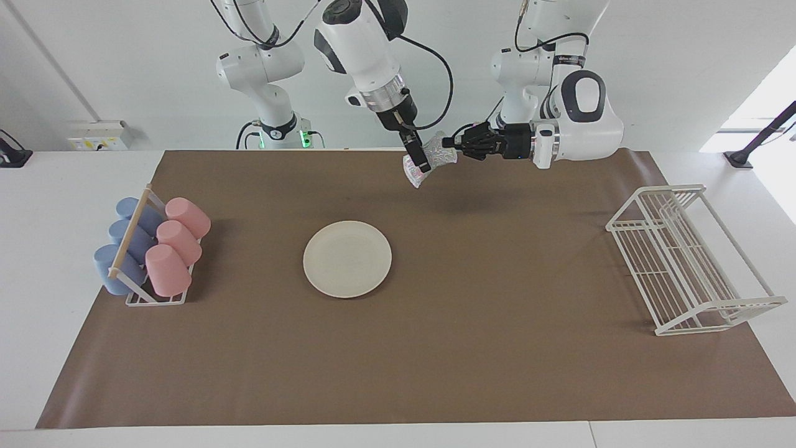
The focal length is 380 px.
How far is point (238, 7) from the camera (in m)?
0.95
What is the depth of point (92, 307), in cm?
91.8
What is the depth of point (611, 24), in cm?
157.4
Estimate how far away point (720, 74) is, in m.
1.80
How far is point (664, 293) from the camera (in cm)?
95.2
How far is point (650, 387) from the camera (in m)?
0.84
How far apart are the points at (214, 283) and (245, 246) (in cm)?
12.1
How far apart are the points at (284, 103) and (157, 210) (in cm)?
50.2
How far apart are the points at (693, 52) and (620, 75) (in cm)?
30.2
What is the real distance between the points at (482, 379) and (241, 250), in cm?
68.4
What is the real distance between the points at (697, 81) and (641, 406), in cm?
172.6
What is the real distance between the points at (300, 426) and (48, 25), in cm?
179.4
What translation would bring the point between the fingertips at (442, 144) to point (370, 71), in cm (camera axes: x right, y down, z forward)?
-14.1, -8.0, -18.8
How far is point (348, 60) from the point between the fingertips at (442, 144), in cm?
28.2
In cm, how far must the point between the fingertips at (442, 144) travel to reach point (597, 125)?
30.5
